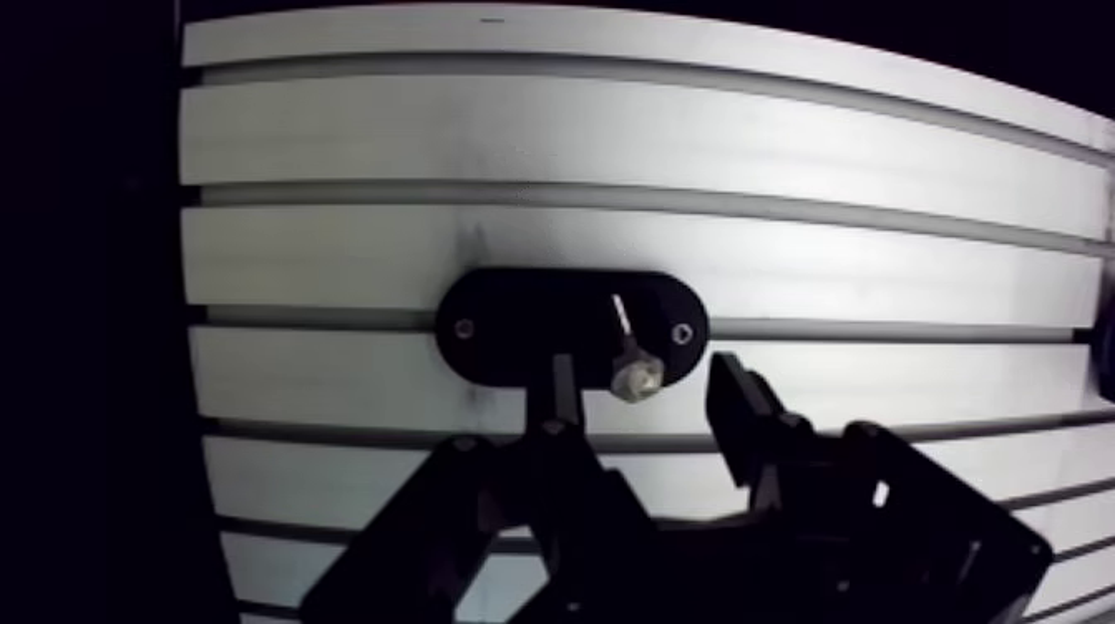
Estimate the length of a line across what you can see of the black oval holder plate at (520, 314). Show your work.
Physical span ≈ 10.2 cm
Edges: (435, 328), (707, 328)
Span in pixels = 707 − 435 = 272 px
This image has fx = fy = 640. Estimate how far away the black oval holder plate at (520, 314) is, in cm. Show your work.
Distance = focal length × physical span ÷ span in pixels = 640 × 10.2 ÷ 272 = 24.0 cm
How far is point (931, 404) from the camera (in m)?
0.260
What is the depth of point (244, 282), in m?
0.239
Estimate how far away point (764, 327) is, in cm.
25.5
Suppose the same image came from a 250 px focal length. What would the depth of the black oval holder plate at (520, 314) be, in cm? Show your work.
Distance = focal length × physical span ÷ span in pixels = 250 × 10.2 ÷ 272 = 9.4 cm
